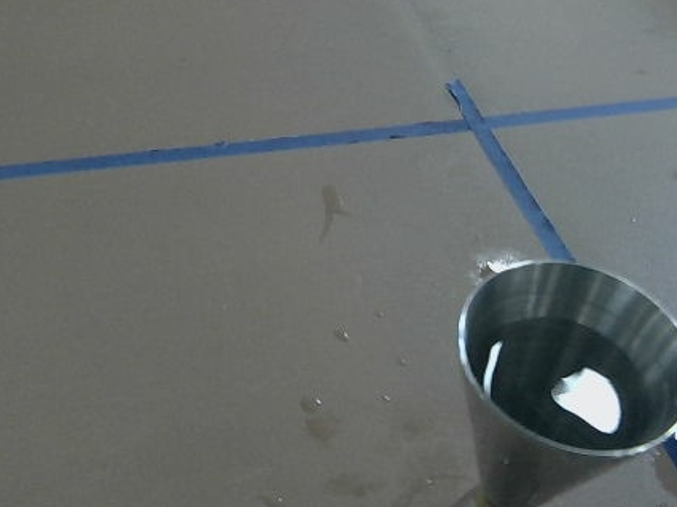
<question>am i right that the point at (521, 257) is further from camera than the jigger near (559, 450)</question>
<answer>Yes</answer>
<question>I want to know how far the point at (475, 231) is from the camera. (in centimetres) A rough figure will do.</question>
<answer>The depth is 34 cm.</answer>
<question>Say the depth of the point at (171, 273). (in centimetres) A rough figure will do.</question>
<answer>31 cm from the camera.</answer>
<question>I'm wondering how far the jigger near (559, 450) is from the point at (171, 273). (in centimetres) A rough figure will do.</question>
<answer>Just about 21 cm.</answer>
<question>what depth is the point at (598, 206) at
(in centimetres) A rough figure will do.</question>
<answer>It's about 35 cm away.</answer>
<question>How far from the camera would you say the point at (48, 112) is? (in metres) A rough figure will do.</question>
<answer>0.38 m.</answer>
